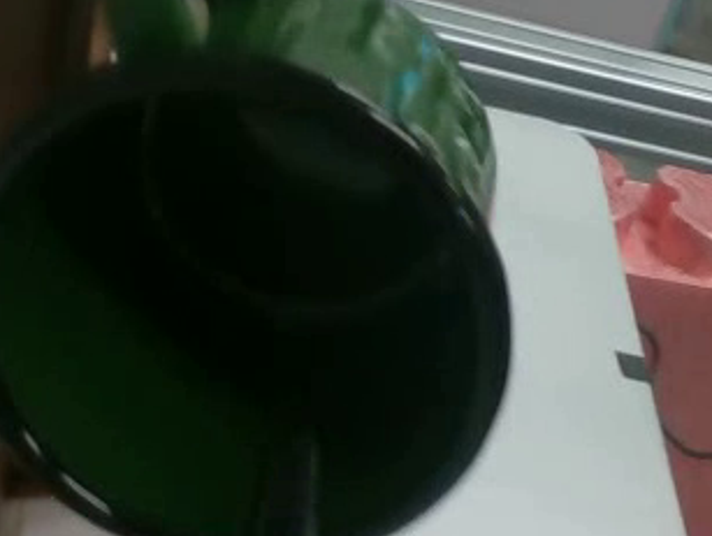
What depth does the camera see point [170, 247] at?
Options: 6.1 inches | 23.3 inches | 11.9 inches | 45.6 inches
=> 11.9 inches
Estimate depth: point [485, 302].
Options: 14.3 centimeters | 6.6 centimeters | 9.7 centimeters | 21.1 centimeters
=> 21.1 centimeters
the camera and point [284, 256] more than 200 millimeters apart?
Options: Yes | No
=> Yes
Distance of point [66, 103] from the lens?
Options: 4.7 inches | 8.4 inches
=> 8.4 inches
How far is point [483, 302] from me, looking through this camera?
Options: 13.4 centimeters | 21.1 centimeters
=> 21.1 centimeters
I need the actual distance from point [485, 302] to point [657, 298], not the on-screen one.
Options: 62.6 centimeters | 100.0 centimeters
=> 100.0 centimeters
